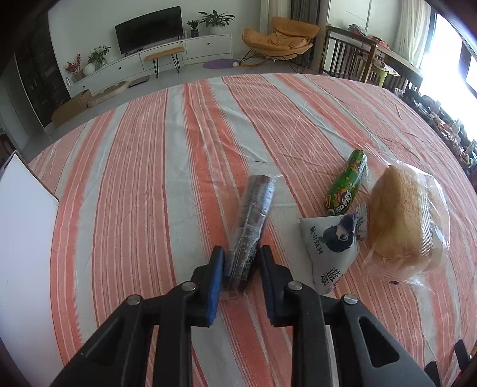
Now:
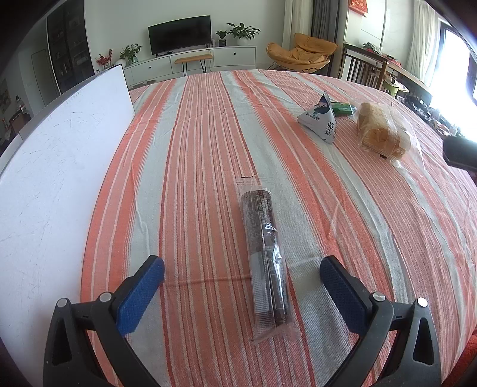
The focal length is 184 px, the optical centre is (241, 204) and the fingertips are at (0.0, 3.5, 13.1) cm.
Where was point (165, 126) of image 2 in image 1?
[83, 244]
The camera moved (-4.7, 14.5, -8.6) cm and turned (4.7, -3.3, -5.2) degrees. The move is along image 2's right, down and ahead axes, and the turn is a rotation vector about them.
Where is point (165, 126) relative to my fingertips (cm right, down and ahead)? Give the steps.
Match in image 1: (83, 244)
Lens distortion: too large to triangulate
Depth ≈ 21.8 cm
Right of the camera ≈ -10.3 cm
Down from the camera ≈ -10.7 cm
From the fingertips = (right, down, depth) - fingertips = (-10.3, -10.7, 21.8) - (0.0, 3.5, 13.1) = (-10.3, -14.2, 8.7) cm
Between the fingers? no
